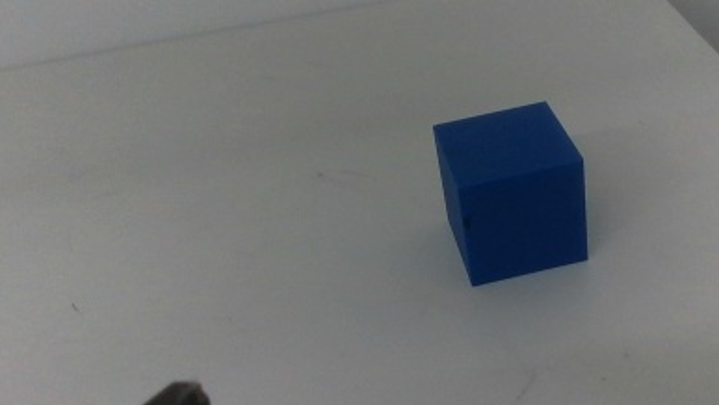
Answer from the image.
Compute the depth of the surface at (485, 268) in camera coordinates. [inches] Say it as you would aloud.
=> Thirteen inches.
which one is more distant the surface at (361, 188) or the surface at (290, 290)
=> The surface at (361, 188).
what is distance of the surface at (554, 2) to the camera
[inches] Say it as you would aloud.
=> Twenty-three inches.
